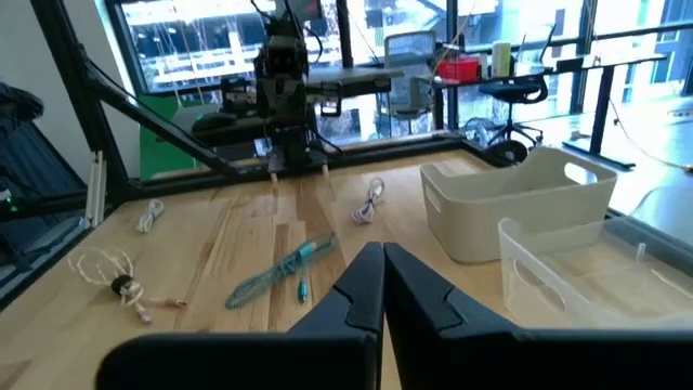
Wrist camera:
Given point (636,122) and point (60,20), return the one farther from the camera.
Point (636,122).
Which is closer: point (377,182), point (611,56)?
Point (377,182).
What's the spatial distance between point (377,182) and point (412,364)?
~59cm.
